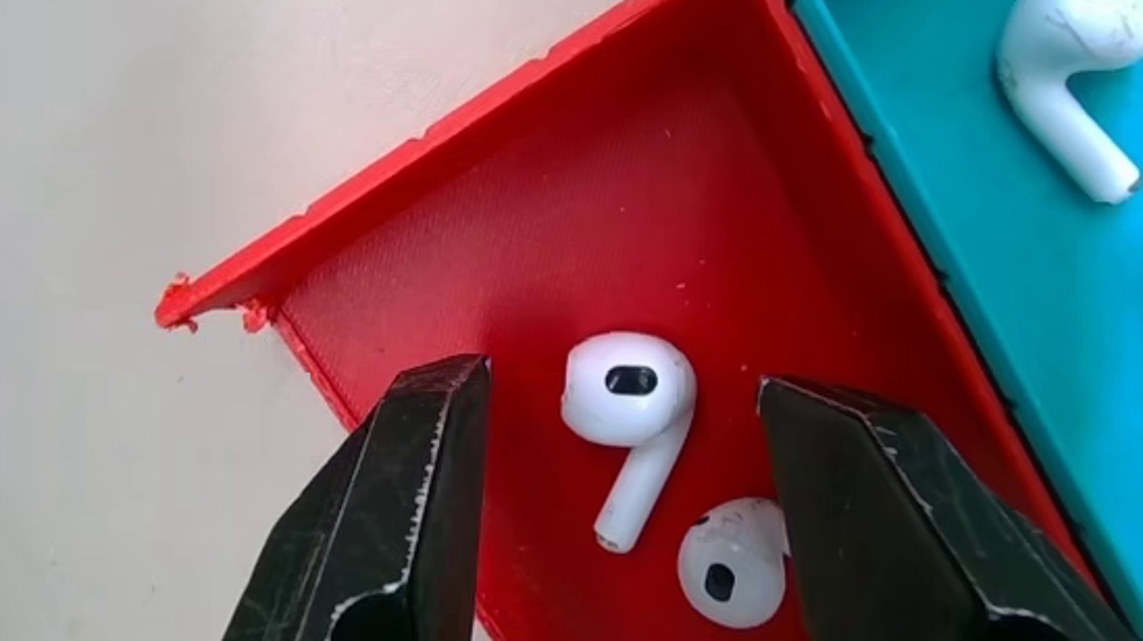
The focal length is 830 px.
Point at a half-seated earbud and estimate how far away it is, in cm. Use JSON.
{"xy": [731, 556], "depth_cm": 10.8}
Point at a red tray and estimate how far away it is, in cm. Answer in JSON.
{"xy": [671, 182], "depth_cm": 10.9}
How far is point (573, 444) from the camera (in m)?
0.113
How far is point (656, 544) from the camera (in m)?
0.113
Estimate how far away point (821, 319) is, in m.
0.108
